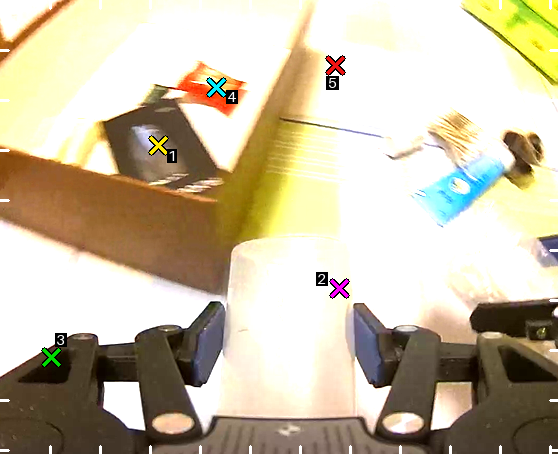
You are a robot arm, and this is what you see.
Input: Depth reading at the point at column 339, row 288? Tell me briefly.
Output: Depth: 5.5 inches.
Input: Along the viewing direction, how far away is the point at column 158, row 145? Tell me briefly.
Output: 12.1 inches.
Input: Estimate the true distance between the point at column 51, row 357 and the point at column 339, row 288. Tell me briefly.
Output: ~3.9 inches
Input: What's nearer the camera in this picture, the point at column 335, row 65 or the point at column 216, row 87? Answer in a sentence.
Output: The point at column 216, row 87 is nearer.
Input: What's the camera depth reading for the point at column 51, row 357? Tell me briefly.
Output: About 3.1 inches.
